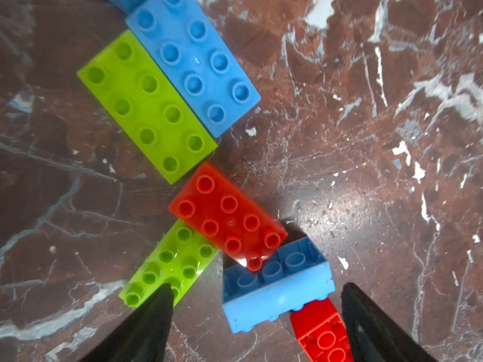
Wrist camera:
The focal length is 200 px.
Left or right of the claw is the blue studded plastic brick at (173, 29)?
left
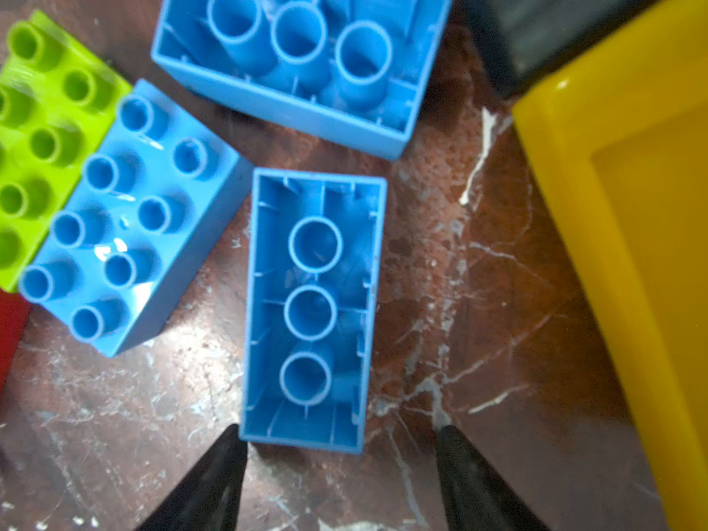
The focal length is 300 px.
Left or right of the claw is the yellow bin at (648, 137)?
right
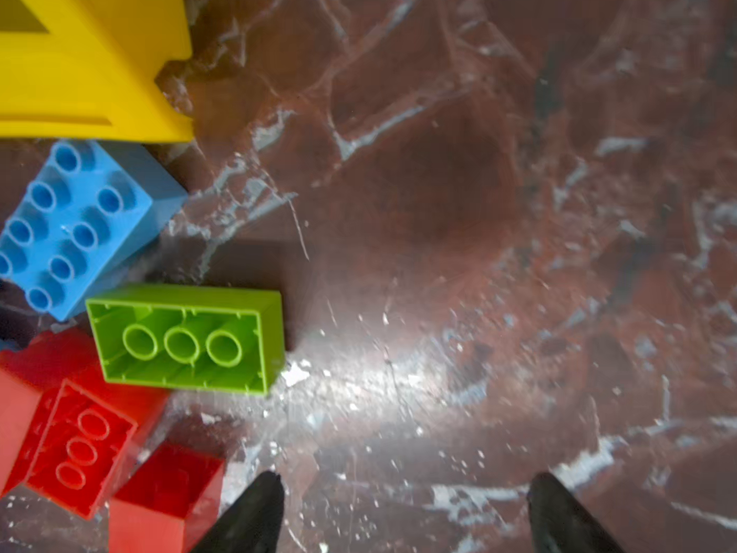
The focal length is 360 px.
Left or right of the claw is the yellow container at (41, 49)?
left
